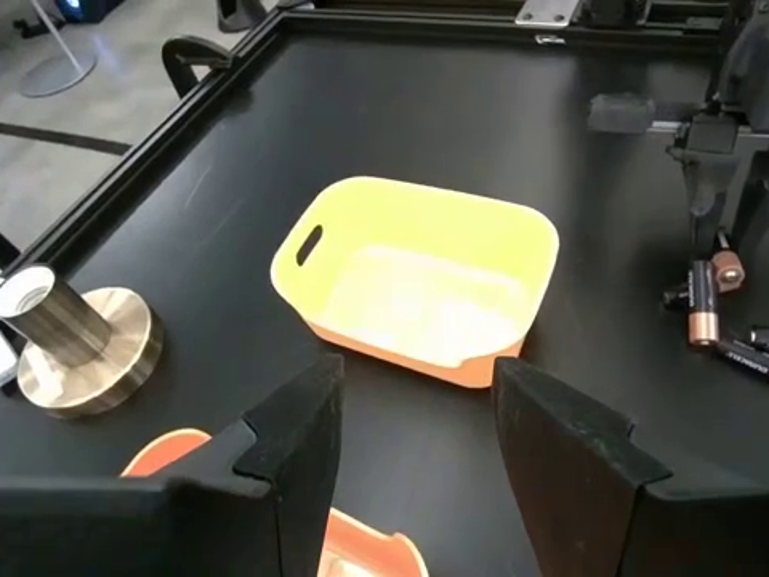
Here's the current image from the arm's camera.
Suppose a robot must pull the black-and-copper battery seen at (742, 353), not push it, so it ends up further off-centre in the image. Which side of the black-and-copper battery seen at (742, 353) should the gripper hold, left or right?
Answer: Right.
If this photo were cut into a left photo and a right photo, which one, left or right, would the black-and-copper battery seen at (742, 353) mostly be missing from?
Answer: Left.
